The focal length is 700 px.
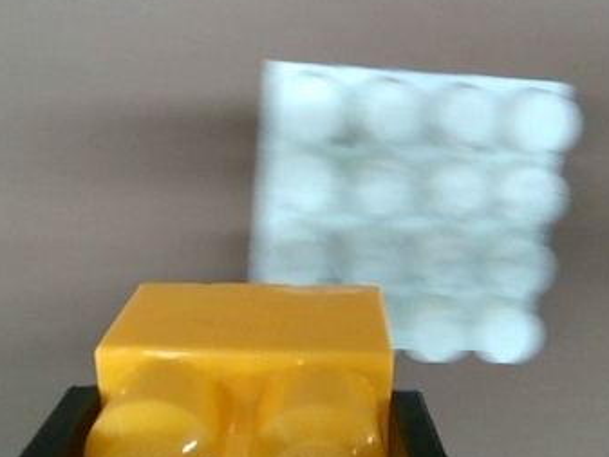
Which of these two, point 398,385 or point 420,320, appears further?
point 398,385

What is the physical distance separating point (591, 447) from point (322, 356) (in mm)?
280

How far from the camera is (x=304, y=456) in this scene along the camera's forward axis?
0.447ft

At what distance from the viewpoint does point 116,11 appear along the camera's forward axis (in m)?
0.272

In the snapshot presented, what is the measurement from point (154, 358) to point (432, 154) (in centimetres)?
18.0

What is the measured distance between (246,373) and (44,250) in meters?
0.183

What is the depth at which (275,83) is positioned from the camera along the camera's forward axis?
0.289 meters

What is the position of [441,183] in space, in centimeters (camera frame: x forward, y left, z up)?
(29.5, -5.7, 1.9)

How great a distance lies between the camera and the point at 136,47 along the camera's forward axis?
278mm

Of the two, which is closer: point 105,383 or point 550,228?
point 105,383

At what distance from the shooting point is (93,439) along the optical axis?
5.44 inches

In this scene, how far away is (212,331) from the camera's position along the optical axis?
0.156 m

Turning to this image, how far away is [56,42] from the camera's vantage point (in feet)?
0.894

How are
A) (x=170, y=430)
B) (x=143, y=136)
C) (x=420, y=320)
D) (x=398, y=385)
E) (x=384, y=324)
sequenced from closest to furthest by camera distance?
(x=170, y=430) < (x=384, y=324) < (x=143, y=136) < (x=420, y=320) < (x=398, y=385)

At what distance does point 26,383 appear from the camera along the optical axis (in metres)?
0.322

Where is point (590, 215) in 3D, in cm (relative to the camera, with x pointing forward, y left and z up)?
(33.1, -13.3, 0.7)

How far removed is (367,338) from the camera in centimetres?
15.8

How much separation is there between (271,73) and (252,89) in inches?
0.42

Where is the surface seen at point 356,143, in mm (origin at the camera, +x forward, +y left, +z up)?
(290, -22, 36)

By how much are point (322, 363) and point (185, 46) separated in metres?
0.174

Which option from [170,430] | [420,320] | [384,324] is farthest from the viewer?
[420,320]

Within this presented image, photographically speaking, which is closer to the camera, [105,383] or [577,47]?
[105,383]
